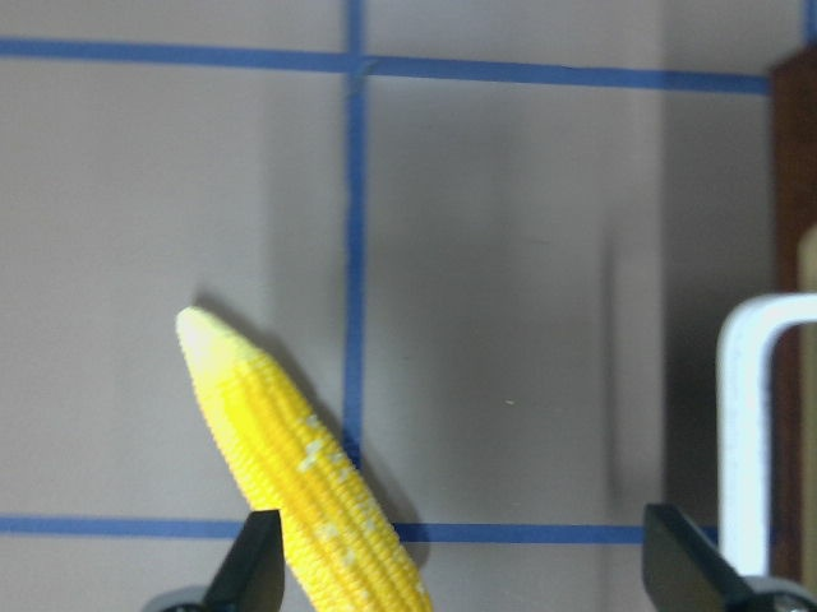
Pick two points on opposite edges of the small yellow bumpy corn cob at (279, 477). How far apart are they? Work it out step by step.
Actual size ≈ 5.2 cm
Opposite edges: (246, 499), (338, 441)
Size in the image = √((338 − 246)² + (499 − 441)²) = 109 px
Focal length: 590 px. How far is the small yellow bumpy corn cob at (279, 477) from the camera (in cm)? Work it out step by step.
Depth = focal length × actual size ÷ size in the image = 590 × 5.2 ÷ 109 = 28.1 cm
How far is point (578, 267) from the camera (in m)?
0.309
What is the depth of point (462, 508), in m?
0.314
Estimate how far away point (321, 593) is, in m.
0.290
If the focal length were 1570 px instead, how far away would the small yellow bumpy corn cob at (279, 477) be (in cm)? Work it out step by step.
Depth = focal length × actual size ÷ size in the image = 1570 × 5.2 ÷ 109 = 74.9 cm
